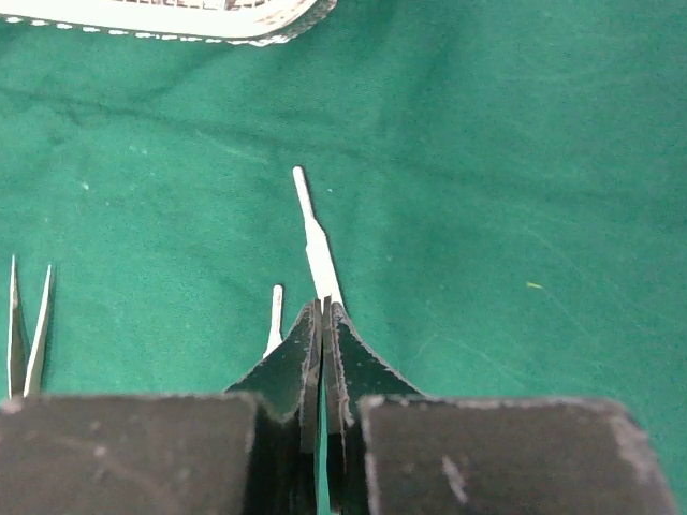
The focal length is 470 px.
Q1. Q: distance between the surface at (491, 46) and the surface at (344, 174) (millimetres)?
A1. approx. 71 millimetres

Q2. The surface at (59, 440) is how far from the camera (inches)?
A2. approx. 1.2 inches

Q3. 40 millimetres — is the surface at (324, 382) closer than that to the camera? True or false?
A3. false

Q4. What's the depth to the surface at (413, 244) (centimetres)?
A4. approx. 19.2 centimetres

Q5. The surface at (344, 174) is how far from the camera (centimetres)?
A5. approx. 18.7 centimetres

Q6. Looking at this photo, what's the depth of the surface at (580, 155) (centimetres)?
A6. approx. 17.9 centimetres

